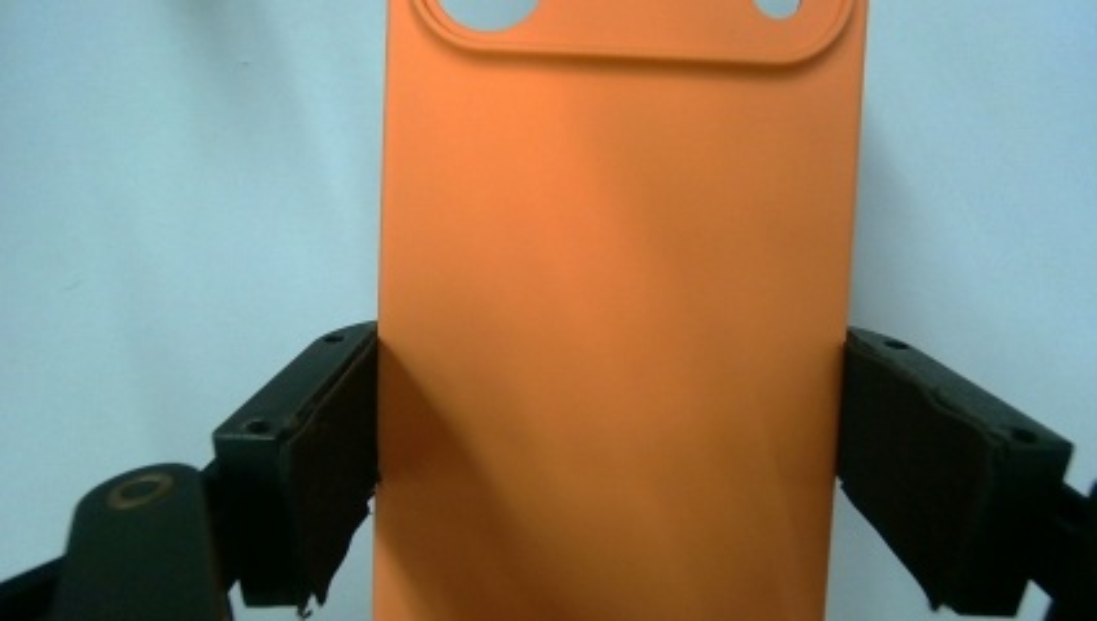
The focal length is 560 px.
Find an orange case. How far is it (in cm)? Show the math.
Pixel: (622, 135)
Opposite edges: (380, 306), (843, 314)
Size in pixels = √((843 − 380)² + (314 − 306)²) = 463 px
Actual size ≈ 6.6 cm
Depth = focal length × actual size ÷ size in pixels = 560 × 6.6 ÷ 463 = 8.0 cm
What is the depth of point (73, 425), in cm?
15.5
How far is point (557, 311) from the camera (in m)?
0.08
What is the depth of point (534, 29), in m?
0.08
